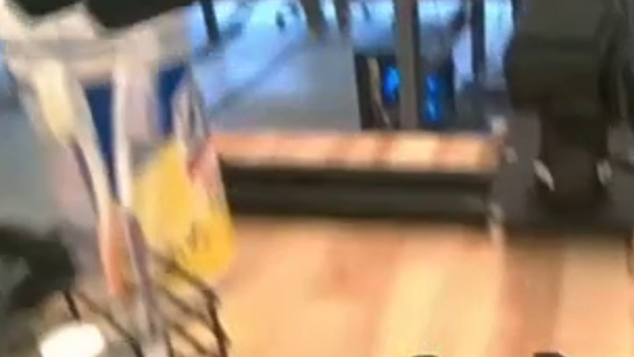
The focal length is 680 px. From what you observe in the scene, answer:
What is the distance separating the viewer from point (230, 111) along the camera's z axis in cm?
336.2

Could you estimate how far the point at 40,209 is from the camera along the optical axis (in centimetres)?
268.4

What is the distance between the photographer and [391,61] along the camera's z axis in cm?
234.4

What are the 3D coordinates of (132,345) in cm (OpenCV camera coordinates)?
(-7.2, 6.7, 27.9)

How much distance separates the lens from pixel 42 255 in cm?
52.2

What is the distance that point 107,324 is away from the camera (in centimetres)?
29.0

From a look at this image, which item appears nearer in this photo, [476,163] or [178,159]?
[178,159]

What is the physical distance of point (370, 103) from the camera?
240.5 centimetres

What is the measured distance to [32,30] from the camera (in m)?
0.397

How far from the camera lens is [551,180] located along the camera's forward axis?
48.3 centimetres

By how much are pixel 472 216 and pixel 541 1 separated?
0.166 meters

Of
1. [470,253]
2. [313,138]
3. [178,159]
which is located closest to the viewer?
[178,159]

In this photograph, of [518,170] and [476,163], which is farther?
[476,163]

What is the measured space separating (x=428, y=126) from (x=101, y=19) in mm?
2053

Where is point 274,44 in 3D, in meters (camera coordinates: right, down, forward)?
(-0.238, -0.808, 4.361)

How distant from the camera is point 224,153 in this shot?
2.403 ft

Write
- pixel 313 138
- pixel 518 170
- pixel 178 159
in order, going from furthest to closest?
pixel 313 138 → pixel 518 170 → pixel 178 159

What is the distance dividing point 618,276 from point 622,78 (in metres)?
0.136

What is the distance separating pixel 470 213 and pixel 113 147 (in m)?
0.291

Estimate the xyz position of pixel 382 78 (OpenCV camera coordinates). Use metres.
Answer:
(0.234, -0.340, 2.366)

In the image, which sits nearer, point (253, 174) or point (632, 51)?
point (632, 51)

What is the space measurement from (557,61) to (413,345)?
8.17 inches

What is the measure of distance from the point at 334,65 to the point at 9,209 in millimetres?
1806
